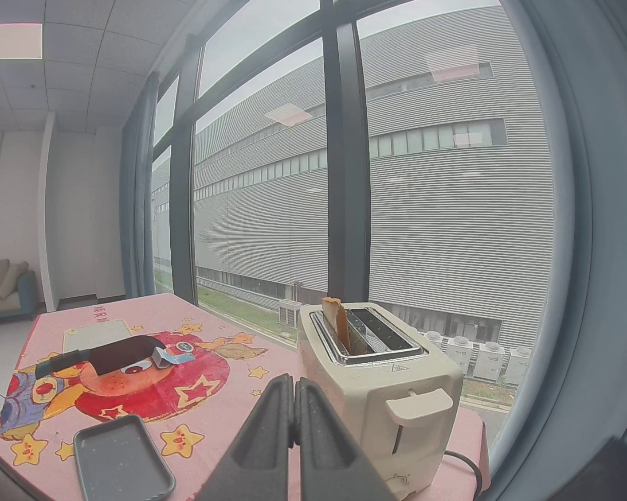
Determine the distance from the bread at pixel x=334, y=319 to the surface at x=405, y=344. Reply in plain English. Roughly 0.080 m.
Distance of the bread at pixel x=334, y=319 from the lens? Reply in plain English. 0.249 m.
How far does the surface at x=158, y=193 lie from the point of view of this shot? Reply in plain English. Roughly 2.003 m from the viewpoint.
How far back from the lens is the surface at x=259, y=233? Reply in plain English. 1.141 m.
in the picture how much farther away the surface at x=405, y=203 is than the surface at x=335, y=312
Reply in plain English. Estimated 0.434 m.
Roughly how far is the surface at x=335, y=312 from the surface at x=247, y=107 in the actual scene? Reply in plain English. They're about 1.331 m apart.
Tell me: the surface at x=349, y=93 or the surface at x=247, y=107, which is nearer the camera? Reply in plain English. The surface at x=349, y=93 is closest.
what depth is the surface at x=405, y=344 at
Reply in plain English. 0.215 m, roughly.
